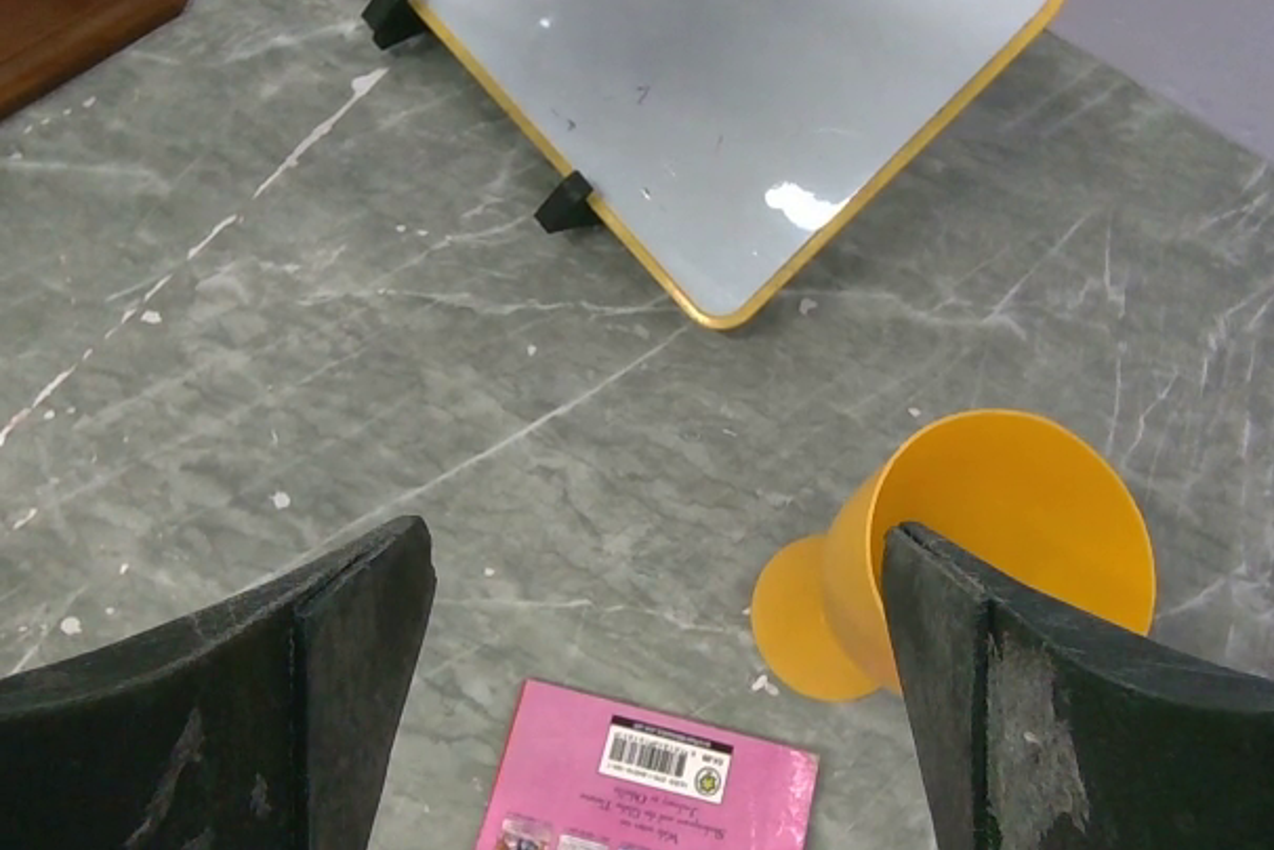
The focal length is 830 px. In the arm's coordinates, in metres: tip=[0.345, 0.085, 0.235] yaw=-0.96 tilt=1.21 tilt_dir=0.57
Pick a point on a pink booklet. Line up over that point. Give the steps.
Pink booklet: at (652, 830)
Where the gripper would land: (629, 639)
Gap right in the image ≈ 0.010 m
Gap up in the image ≈ -0.076 m
Image right, in the arm's axes = (cos(yaw), sin(yaw)) = (cos(-0.96), sin(-0.96)) = (0.574, -0.819)
Image up, in the arm's axes = (-sin(yaw), cos(yaw)) = (0.819, 0.574)
Move = gap right * image right + gap up * image up = 0.010 * (0.574, -0.819) + (-0.076) * (0.819, 0.574) = (-0.057, -0.052) m
Goal = tip + move = (0.345, 0.085) + (-0.057, -0.052) = (0.288, 0.033) m
Length of the move = sqrt((-0.057)^2 + (-0.052)^2) = 0.077 m
Lined up already (within 0.02 m)? 0.077 >= 0.02, so no
